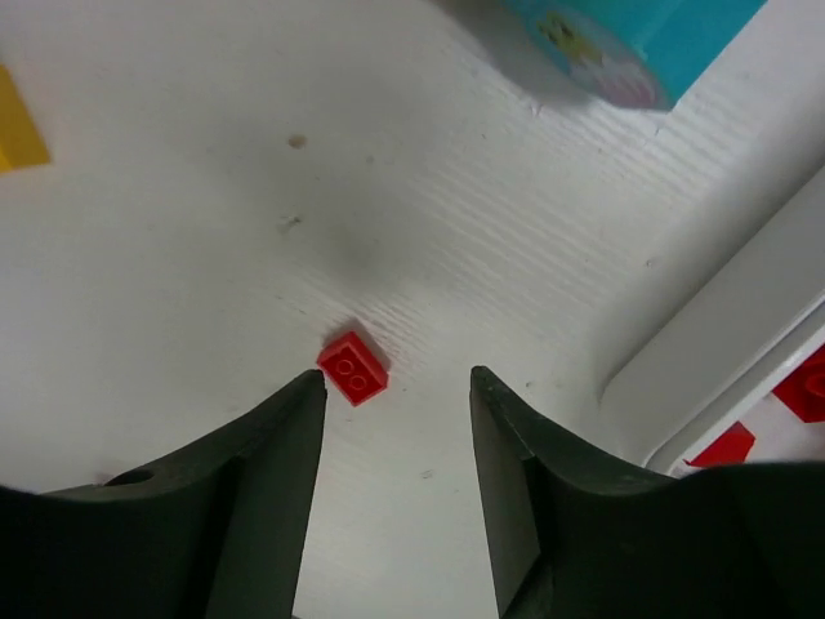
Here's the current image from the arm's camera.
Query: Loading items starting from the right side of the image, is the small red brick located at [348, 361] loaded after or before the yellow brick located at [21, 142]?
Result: Before.
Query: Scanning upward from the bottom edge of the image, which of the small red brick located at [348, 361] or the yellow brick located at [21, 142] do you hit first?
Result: The small red brick.
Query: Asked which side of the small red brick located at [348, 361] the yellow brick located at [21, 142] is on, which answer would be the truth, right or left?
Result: Left.
